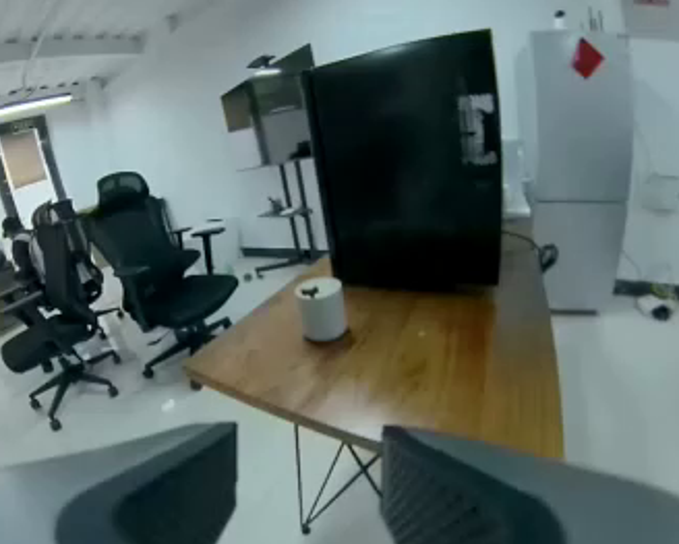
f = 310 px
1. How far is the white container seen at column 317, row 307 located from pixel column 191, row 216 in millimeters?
3741 millimeters.
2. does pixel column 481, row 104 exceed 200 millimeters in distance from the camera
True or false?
True.
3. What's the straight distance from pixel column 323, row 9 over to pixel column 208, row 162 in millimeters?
1974 millimeters.
